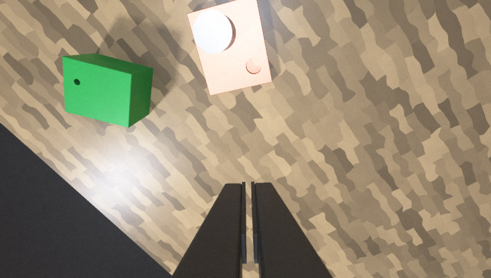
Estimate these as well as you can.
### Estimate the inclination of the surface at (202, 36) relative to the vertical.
90°

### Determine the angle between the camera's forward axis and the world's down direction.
23°

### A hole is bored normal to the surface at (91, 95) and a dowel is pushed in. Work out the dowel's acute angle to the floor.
90°

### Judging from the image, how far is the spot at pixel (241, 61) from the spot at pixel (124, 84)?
4.8 inches

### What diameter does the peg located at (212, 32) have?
1.4 inches

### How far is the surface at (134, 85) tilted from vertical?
0°

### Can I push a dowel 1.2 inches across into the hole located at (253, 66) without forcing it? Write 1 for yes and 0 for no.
0

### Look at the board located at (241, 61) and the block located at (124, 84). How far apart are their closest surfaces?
2.4 inches

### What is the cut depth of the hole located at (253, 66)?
0.4 inches

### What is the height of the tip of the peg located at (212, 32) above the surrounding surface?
1.3 inches

